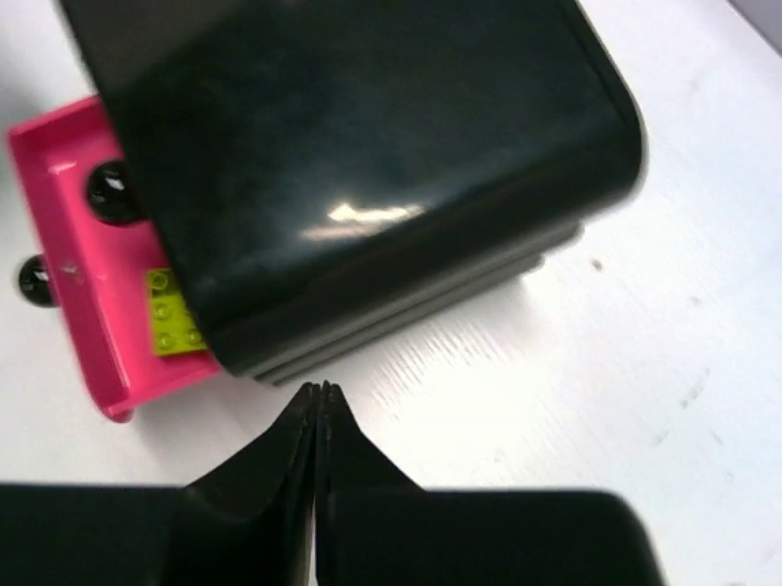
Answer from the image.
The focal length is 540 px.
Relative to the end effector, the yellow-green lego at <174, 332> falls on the left.
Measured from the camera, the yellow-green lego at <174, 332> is 289mm away.
